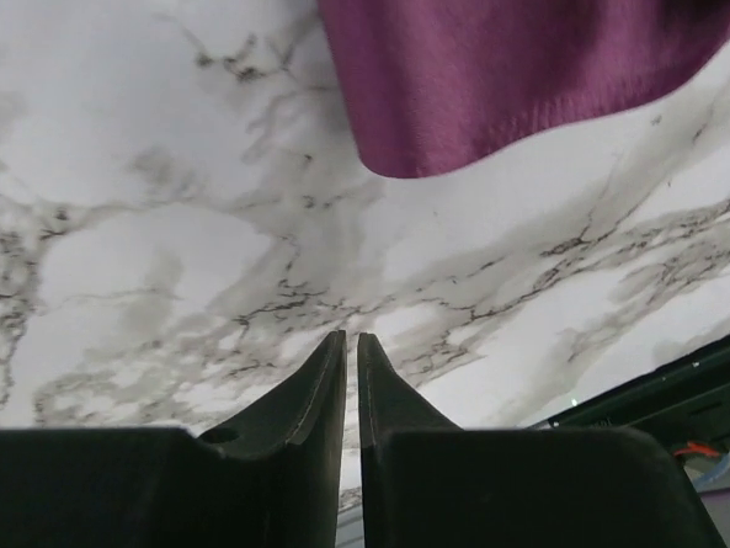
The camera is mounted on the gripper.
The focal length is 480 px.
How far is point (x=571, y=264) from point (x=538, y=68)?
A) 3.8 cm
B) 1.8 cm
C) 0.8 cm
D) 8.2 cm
D
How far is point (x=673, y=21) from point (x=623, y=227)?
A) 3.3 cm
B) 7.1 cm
B
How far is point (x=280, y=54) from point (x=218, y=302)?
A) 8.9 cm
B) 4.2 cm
A
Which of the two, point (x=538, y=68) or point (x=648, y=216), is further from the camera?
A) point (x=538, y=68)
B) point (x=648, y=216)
B
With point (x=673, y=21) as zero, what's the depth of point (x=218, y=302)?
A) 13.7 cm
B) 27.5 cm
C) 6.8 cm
C
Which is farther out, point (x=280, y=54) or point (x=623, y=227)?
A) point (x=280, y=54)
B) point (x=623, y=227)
B
